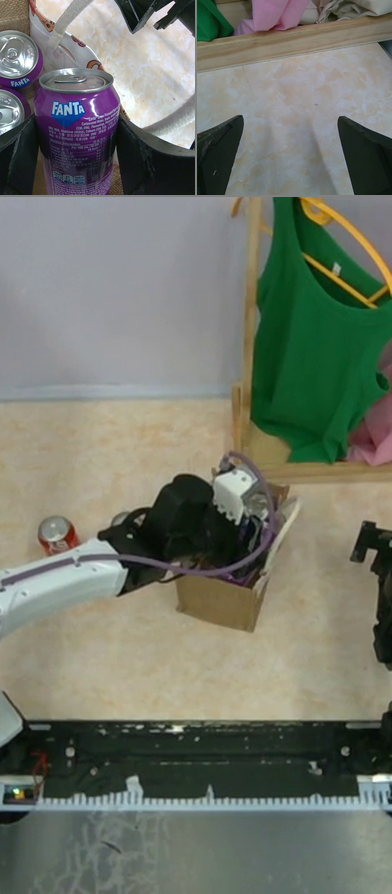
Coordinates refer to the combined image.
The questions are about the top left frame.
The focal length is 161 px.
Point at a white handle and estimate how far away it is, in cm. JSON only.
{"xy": [64, 18], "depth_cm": 12.8}
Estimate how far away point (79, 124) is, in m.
0.097
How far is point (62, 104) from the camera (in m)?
0.098
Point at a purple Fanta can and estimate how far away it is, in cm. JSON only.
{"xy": [77, 121], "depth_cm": 9.7}
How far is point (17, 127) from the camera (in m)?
0.108
